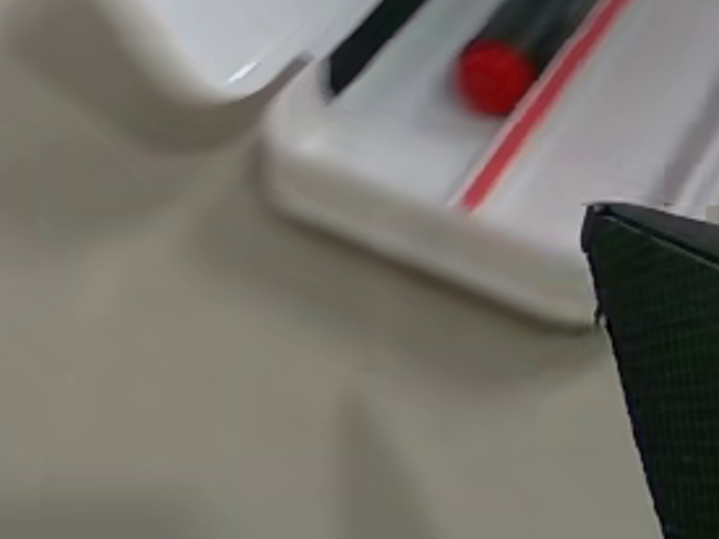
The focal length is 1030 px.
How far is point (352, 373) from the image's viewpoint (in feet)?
0.658

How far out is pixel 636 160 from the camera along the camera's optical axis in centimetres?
23.6

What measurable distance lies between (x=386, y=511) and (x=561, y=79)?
0.121m

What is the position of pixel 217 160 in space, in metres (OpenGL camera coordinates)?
(-0.034, 0.026, -0.243)

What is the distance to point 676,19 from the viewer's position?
0.902 ft

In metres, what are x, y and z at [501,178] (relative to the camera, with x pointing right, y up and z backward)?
(0.030, 0.020, -0.233)

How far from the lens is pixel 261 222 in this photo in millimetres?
230

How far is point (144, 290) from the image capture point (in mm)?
216

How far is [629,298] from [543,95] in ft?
0.501

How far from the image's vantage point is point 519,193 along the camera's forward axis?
0.750 feet

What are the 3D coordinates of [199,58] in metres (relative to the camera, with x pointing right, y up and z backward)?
(-0.036, 0.046, -0.224)

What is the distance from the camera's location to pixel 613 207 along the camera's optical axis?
4.26 inches

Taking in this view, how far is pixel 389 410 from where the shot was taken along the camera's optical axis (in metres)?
0.194

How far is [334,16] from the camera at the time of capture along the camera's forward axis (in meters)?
0.248
